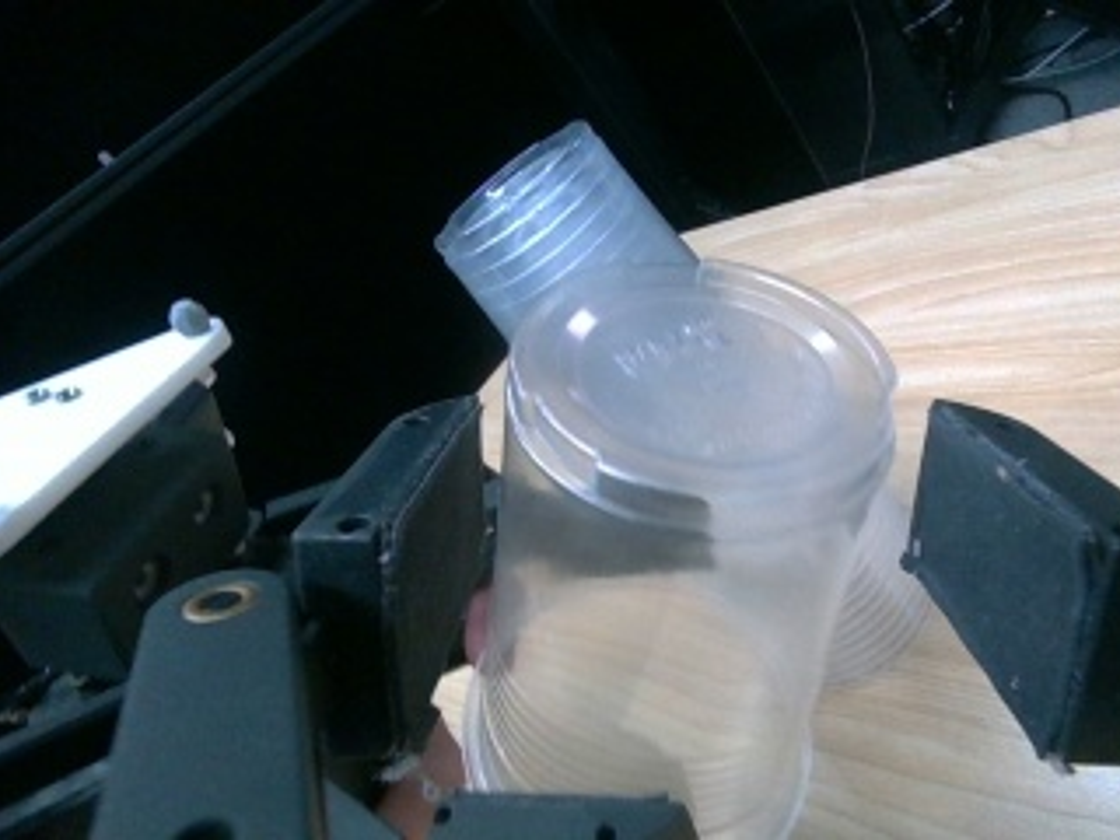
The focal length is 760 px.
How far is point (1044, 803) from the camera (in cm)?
19.1
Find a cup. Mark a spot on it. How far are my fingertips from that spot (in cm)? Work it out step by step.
Where the fingertips would meet: pixel (685, 463), depth ≈ 11.2 cm
Cup: pixel (684, 372), depth ≈ 9.9 cm
Ahead = object depth − fingertip depth = 9.9 − 11.2 = -1.3 cm
Right of the fingertips ≈ -0.1 cm
Down from the fingertips ≈ -1.3 cm
Straight-line distance = √(ahead² + right² + down²) = √((-1.3)² + (-0.1)² + (-1.3)²) = 1.8 cm
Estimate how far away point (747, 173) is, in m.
1.600
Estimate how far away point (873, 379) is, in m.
0.097
